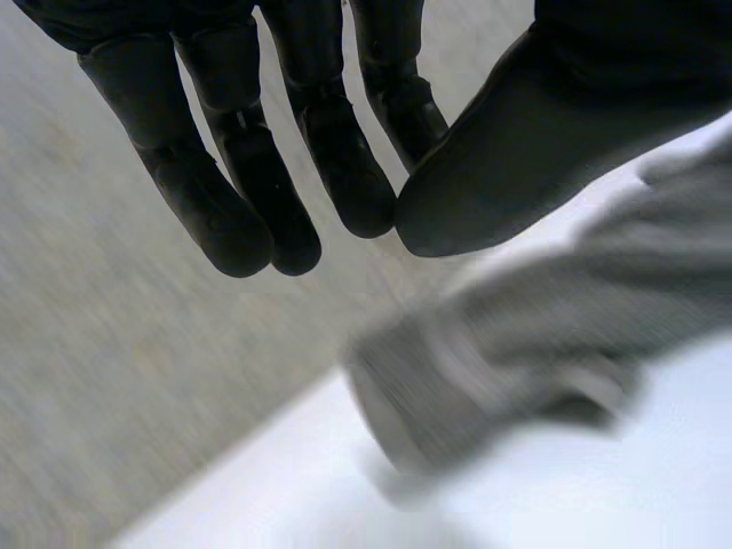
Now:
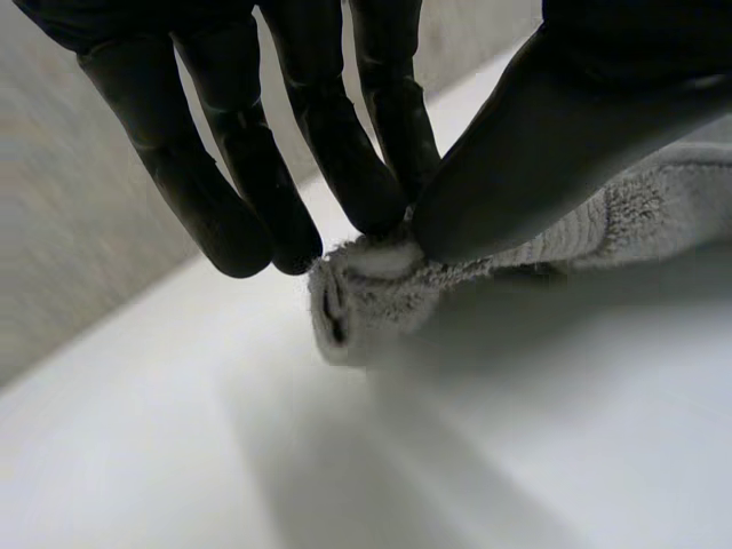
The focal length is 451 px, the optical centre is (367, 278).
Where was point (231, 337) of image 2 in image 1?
[311, 498]
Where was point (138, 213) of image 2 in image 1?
[229, 374]
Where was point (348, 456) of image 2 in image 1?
out of view
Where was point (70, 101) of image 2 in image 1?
[181, 284]
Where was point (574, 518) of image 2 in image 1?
out of view
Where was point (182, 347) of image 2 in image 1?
[265, 507]
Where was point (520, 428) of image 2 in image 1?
out of view
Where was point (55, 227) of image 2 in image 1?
[160, 391]
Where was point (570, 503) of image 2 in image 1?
out of view
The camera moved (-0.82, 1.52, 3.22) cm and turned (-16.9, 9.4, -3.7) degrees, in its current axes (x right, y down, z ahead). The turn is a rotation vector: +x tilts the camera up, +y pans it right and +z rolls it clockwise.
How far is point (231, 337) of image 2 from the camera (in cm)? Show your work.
Same point in image 1: (311, 498)
Lens distortion: small
Without the rotation = (311, 498) rotated by (16.9, -9.4, 3.7) degrees = (233, 349)
Disparity in y = 349 − 337 = 12 px
Pixels from centre = 349 − 278 = 71 px
Depth = (focal length × move down − pixels from centre × move ahead) / disparity = (451 × 1.52 − 71 × 3.22) / 12 = (685.52 − 228.62) / 12 = 456.9 / 12 = 38.1 cm
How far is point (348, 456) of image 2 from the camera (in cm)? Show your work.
Same point in image 1: out of view, so can't triangulate
Estimated depth ≈ 23.7 cm
